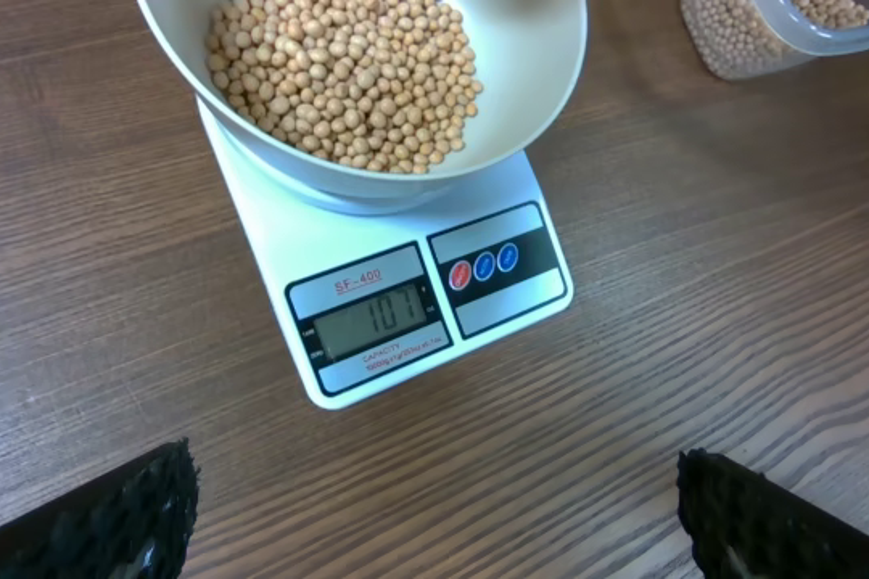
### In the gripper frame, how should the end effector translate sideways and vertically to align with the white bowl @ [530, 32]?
37 mm right, 74 mm up

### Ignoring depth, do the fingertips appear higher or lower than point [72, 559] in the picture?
higher

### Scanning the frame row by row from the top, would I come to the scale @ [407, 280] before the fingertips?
yes

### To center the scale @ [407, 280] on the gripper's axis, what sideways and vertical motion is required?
21 mm left, 36 mm down

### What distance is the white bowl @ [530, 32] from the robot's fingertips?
about 213 mm

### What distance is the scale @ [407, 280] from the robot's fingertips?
about 168 mm

